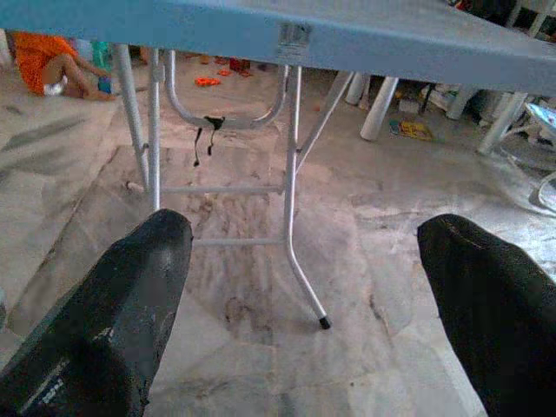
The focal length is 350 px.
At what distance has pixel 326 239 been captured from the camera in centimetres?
114.3

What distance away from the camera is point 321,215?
4.045 feet

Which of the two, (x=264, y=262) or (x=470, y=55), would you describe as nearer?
(x=470, y=55)

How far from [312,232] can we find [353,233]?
0.143m

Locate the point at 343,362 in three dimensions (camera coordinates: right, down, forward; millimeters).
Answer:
(157, 382, 846)

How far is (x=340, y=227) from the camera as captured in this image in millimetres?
1196

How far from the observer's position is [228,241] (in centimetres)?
88.5

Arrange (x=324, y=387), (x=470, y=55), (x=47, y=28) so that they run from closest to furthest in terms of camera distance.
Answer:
(x=47, y=28), (x=470, y=55), (x=324, y=387)

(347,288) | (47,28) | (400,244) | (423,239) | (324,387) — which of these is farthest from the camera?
(400,244)

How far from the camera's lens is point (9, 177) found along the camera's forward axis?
3.741 feet

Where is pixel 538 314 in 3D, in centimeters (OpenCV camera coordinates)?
(4.5, 1.9, 6.0)

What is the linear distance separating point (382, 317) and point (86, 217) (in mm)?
908

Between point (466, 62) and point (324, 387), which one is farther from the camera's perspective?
point (324, 387)

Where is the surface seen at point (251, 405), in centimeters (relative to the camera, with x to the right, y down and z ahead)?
(-5.7, 43.0, 75.0)

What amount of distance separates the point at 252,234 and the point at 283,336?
34.4cm

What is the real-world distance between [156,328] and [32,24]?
11.94 inches

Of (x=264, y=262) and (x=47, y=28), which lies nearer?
(x=47, y=28)

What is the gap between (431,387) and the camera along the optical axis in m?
0.836

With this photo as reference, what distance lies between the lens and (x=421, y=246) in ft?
0.330

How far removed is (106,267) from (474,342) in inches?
3.06

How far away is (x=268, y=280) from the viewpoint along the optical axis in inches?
38.71

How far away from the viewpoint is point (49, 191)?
1118 mm

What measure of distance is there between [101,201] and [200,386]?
66.8 centimetres
